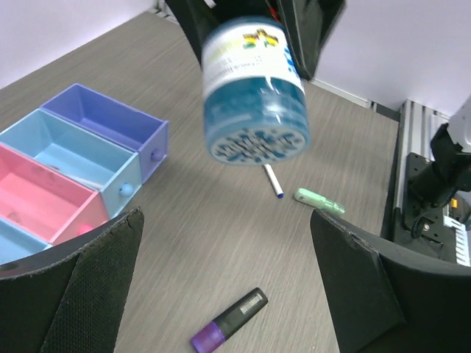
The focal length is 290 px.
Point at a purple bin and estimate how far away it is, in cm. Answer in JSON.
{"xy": [129, 128], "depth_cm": 47.3}
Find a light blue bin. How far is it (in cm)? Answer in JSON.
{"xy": [105, 167], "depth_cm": 44.3}
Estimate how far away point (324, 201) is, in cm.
46.7
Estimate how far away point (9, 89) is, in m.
0.516
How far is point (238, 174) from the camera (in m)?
0.496
